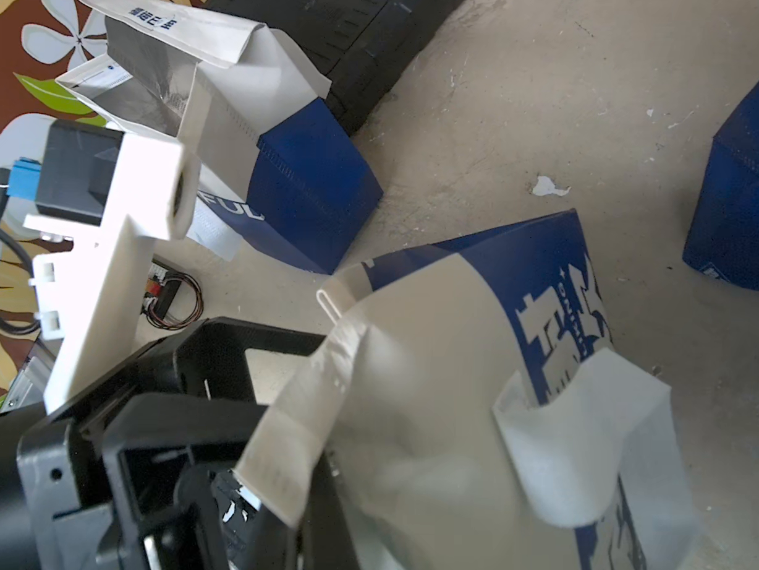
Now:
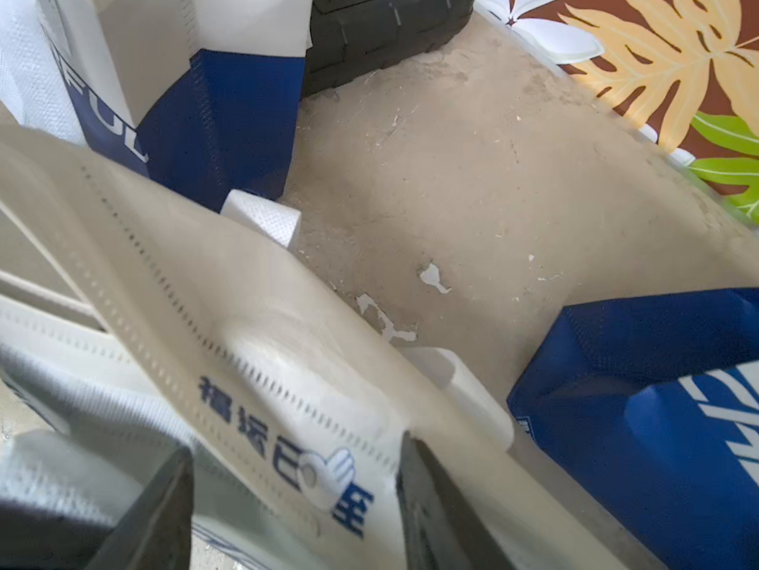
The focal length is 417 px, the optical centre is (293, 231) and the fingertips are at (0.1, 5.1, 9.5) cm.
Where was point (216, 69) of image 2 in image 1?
[274, 141]
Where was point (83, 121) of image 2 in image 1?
[223, 217]
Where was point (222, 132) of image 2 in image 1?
[303, 176]
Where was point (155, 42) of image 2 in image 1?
[232, 149]
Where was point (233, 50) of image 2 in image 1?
[276, 123]
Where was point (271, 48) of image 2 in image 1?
[295, 107]
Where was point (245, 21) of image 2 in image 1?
[271, 103]
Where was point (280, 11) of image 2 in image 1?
[284, 84]
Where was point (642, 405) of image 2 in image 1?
out of view
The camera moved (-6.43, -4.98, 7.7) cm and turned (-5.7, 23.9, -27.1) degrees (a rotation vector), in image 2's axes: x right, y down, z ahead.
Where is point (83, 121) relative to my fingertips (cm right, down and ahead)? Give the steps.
Same point in image 1: (223, 217)
Lens distortion: small, but non-square pixels can throw off triangulation
Estimated depth ≈ 23.0 cm
Right of the camera ≈ -11.6 cm
Down from the camera ≈ -5.7 cm
Offset = (right, down, depth) − fingertips = (-11.6, -5.7, 23.0) − (0.1, 5.1, 9.5) = (-11.7, -10.8, 13.5) cm
Between the fingers? no
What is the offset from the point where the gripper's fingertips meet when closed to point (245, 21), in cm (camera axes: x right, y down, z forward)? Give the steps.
Same point in image 1: (271, 103)
Lens distortion: small, but non-square pixels can throw off triangulation
Estimated depth ≈ 19.9 cm
Right of the camera ≈ -2.3 cm
Down from the camera ≈ -9.3 cm
Offset = (right, down, depth) − fingertips = (-2.3, -9.3, 19.9) − (0.1, 5.1, 9.5) = (-2.4, -14.4, 10.4) cm
Between the fingers? no
